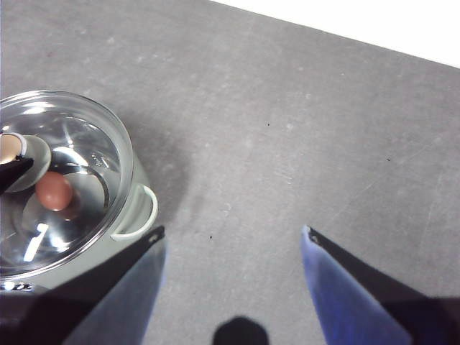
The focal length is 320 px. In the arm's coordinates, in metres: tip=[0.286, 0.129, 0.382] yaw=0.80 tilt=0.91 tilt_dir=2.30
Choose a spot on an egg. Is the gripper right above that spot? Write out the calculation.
Egg: pixel (56, 191)
Going straight down, the gripper lands at: (208, 323)
Gap right in the image: about -0.209 m
Gap up in the image: about 0.146 m
Image right, in the arm's axes = (cos(yaw), sin(yaw)) = (cos(0.80), sin(0.80)) = (0.697, 0.717)
Image up, in the arm's axes = (-sin(yaw), cos(yaw)) = (-0.717, 0.697)
Move = gap right * image right + gap up * image up = -0.209 * (0.697, 0.717) + 0.146 * (-0.717, 0.697) = (-0.250, -0.048) m
Target = tip + move = (0.286, 0.129) + (-0.250, -0.048) = (0.036, 0.081) m
Length of the move = sqrt((-0.250)^2 + (-0.048)^2) = 0.255 m
Lined up (within 0.02 m)? 0.255 >= 0.02, so no
